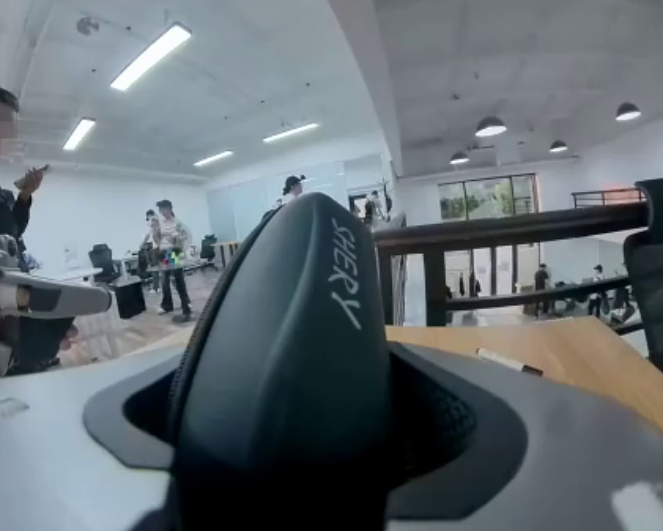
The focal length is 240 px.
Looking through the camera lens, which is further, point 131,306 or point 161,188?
point 161,188

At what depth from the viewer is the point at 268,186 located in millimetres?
5049

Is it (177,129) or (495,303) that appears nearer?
(495,303)

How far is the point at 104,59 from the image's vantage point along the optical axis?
4.783ft

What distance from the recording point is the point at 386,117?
7.826 ft

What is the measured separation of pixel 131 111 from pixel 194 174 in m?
2.368

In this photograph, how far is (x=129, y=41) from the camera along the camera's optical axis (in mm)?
1413

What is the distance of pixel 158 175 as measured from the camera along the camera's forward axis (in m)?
4.519

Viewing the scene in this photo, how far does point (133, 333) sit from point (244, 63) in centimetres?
402.6

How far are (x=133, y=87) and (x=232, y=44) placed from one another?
178.3 cm

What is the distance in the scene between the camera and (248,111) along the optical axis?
3.950m

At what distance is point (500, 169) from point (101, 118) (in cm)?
923.8

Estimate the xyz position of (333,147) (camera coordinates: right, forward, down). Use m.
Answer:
(0.082, 4.878, -2.626)

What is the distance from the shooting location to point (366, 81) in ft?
5.164

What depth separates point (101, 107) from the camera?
2.314 m

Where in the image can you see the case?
(270, 303)

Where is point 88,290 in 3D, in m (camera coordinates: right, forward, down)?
(-0.226, 0.158, 0.034)

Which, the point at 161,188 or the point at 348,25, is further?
the point at 161,188
